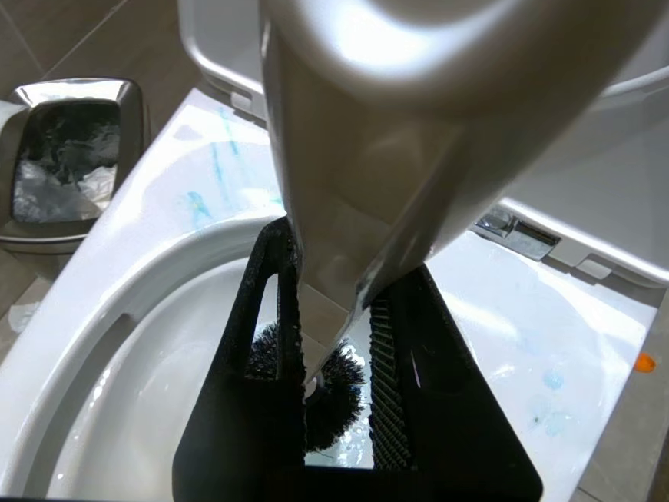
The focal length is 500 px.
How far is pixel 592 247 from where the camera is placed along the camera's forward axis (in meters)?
0.34

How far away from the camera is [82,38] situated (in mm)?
633

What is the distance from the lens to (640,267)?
339mm

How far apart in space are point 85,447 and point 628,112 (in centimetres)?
42.3

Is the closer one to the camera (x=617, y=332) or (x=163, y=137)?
(x=617, y=332)

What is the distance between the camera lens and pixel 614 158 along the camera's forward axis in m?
0.29

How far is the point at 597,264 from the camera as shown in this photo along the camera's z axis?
356mm

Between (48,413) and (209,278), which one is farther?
(209,278)

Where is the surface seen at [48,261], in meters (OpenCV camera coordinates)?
(-0.337, 0.012, 0.545)

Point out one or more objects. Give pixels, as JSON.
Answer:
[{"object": "toilet brush", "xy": [373, 137]}]

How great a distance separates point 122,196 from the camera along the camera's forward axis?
38.2cm

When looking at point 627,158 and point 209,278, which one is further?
point 209,278

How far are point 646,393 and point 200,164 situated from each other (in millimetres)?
734

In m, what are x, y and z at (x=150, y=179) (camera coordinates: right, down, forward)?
(-0.151, -0.059, 0.388)

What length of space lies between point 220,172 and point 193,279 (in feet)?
0.31

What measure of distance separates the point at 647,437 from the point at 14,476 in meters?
0.80

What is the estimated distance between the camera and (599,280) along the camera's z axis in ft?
1.23

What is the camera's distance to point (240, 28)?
342 millimetres
